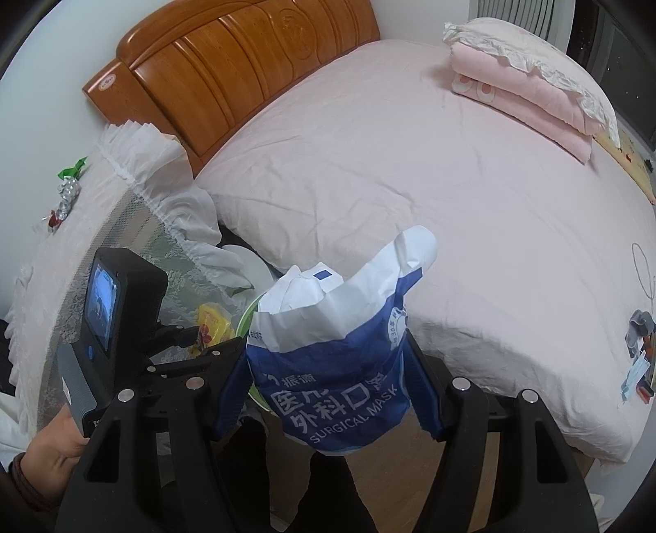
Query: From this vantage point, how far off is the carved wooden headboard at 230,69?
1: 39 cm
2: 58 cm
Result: 2
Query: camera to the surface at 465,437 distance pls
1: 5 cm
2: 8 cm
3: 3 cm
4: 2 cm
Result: 1
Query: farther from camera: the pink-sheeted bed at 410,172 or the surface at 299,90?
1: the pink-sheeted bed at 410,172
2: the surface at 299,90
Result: 2
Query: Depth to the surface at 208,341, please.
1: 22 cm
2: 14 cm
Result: 1
